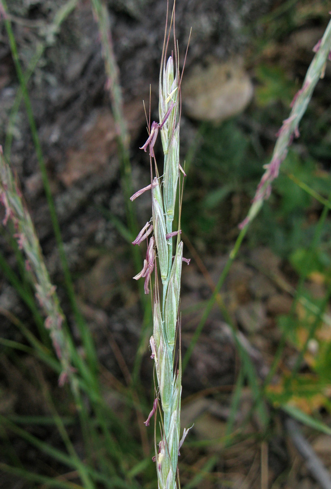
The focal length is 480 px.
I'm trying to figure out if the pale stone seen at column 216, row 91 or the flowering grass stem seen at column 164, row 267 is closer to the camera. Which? The pale stone seen at column 216, row 91 and the flowering grass stem seen at column 164, row 267 differ in depth, and the closer of them is the flowering grass stem.
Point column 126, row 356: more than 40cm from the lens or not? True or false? false
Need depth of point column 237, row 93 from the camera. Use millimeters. In camera coordinates, point column 237, row 93 has a depth of 200mm.
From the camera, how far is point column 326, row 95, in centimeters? Along the camera's viewing axis, point column 326, row 95 is 22.2cm out.
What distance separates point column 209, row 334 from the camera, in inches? From the viewpoint of this photo, point column 209, row 334 is 8.0in away.
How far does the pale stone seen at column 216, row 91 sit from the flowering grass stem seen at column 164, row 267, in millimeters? The actual distance between the flowering grass stem seen at column 164, row 267 and the pale stone seen at column 216, row 91 is close to 132mm.
